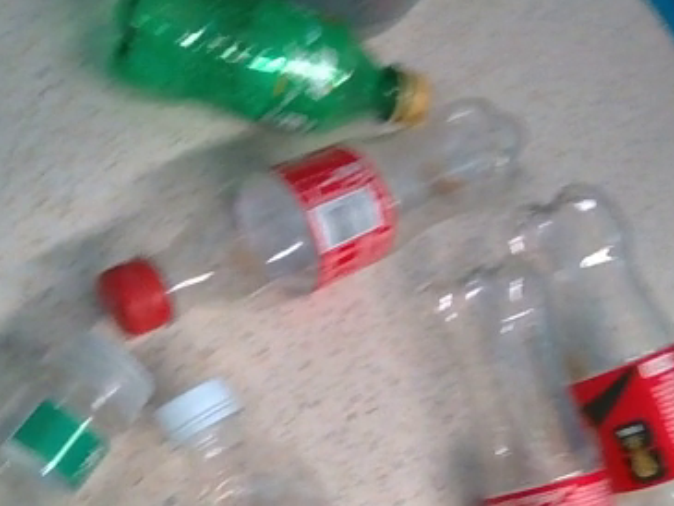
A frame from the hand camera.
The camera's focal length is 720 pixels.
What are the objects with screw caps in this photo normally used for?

Holding drinks

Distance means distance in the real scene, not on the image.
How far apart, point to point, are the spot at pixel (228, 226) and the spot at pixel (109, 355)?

7.9 centimeters

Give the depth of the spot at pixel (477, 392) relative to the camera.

37.3 centimeters

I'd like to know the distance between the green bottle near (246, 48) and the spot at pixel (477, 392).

20.5 centimeters

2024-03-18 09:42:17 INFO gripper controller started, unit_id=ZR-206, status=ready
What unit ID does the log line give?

ZR-206

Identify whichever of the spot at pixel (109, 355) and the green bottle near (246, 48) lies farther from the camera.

the green bottle near (246, 48)

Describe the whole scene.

Several plastic bottles lie scattered on a pale, speckled surface. Most are clear, some with red labels, and one is green. The picture is somewhat blurry.

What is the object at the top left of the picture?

A green plastic bottle

